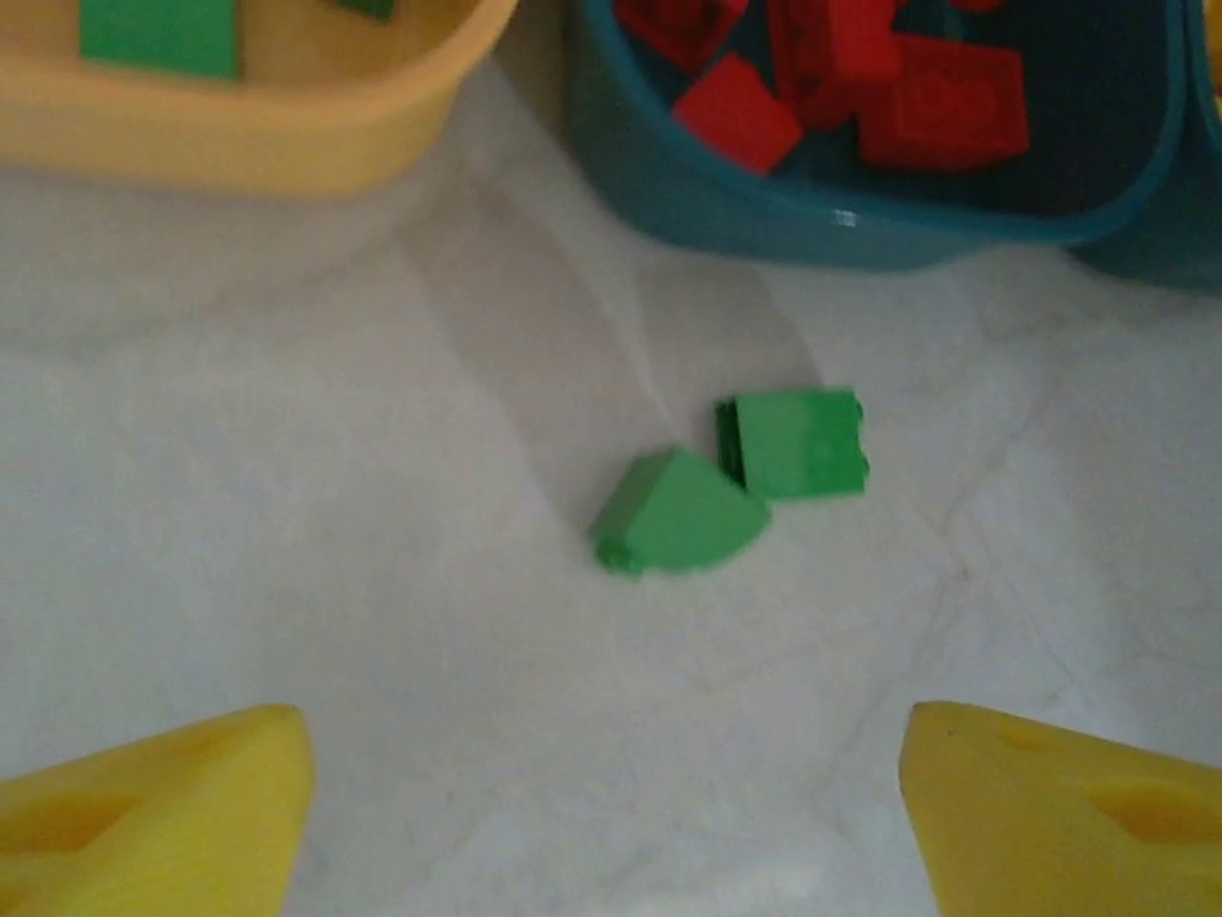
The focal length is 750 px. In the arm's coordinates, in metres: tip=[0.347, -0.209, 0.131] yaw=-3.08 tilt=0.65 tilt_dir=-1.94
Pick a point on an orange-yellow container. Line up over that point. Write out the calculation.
Orange-yellow container: at (340, 100)
Where the gripper would land: (475, 647)
Gap right in the image ≈ -0.037 m
Gap up in the image ≈ 0.105 m
Image right, in the arm's axes = (cos(yaw), sin(yaw)) = (cos(-3.08), sin(-3.08)) = (-0.998, -0.062)
Image up, in the arm's axes = (-sin(yaw), cos(yaw)) = (0.062, -0.998)
Move = gap right * image right + gap up * image up = -0.037 * (-0.998, -0.062) + 0.105 * (0.062, -0.998) = (0.043, -0.102) m
Goal = tip + move = (0.347, -0.209) + (0.043, -0.102) = (0.390, -0.311) m
Distance to move = sqrt(0.043^2 + (-0.102)^2) = 0.111 m
Already lined up (within 0.02 m)? 0.111 >= 0.02, so no
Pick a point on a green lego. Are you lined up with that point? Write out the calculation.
Green lego: at (676, 514)
Where the gripper would land: (475, 647)
Gap right in the image ≈ 0.043 m
Gap up in the image ≈ 0.034 m
Image right, in the arm's axes = (cos(yaw), sin(yaw)) = (cos(-3.08), sin(-3.08)) = (-0.998, -0.062)
Image up, in the arm's axes = (-sin(yaw), cos(yaw)) = (0.062, -0.998)
Move = gap right * image right + gap up * image up = 0.043 * (-0.998, -0.062) + 0.034 * (0.062, -0.998) = (-0.041, -0.037) m
Goal = tip + move = (0.347, -0.209) + (-0.041, -0.037) = (0.306, -0.246) m
Distance to move = sqrt((-0.041)^2 + (-0.037)^2) = 0.055 m
Lined up (within 0.02 m)? 0.055 >= 0.02, so no
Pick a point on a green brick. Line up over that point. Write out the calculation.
Green brick: at (180, 37)
Where the gripper would land: (475, 647)
Gap right in the image ≈ -0.075 m
Gap up in the image ≈ 0.144 m
Image right, in the arm's axes = (cos(yaw), sin(yaw)) = (cos(-3.08), sin(-3.08)) = (-0.998, -0.062)
Image up, in the arm's axes = (-sin(yaw), cos(yaw)) = (0.062, -0.998)
Move = gap right * image right + gap up * image up = -0.075 * (-0.998, -0.062) + 0.144 * (0.062, -0.998) = (0.084, -0.139) m
Goal = tip + move = (0.347, -0.209) + (0.084, -0.139) = (0.431, -0.348) m
Distance to move = sqrt(0.084^2 + (-0.139)^2) = 0.162 m
Already lined up (within 0.02 m)? 0.162 >= 0.02, so no
